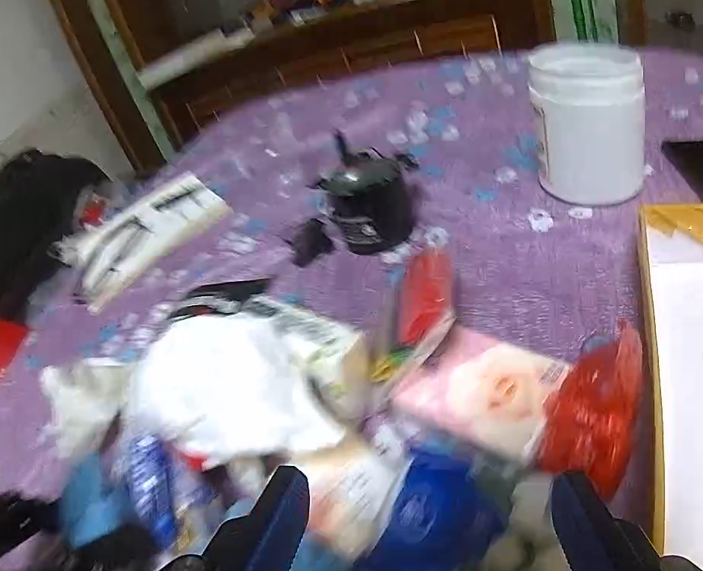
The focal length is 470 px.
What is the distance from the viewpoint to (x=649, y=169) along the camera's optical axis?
31.6cm

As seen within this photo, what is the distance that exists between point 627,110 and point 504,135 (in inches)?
6.18

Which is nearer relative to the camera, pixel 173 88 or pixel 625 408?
pixel 625 408

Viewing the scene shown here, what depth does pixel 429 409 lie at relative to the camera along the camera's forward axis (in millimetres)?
195

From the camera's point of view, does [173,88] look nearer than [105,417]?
No

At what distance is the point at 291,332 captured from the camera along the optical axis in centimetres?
21.0

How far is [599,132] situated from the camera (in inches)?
10.46

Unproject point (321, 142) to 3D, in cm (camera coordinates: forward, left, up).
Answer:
(51.9, 3.7, 16.3)

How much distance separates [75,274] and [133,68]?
1.31 metres

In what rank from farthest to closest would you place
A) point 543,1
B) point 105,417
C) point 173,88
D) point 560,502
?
point 173,88
point 543,1
point 105,417
point 560,502

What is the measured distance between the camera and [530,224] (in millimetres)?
299

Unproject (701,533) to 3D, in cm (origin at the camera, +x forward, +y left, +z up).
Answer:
(12.4, -13.4, -9.3)

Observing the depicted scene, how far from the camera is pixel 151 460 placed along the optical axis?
0.647 feet

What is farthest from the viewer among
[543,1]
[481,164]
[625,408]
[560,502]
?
[543,1]

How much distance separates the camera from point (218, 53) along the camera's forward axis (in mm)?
1241

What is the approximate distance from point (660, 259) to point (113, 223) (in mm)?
544

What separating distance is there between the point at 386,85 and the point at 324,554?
1.919 ft

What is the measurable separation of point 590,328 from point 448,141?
0.856ft

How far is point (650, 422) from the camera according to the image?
0.17 m

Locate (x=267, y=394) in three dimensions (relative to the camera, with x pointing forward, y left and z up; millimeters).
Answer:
(184, 34, -43)

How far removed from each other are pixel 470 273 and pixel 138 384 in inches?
7.81

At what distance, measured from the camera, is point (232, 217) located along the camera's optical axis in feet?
1.48

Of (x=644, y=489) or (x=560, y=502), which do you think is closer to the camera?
(x=560, y=502)
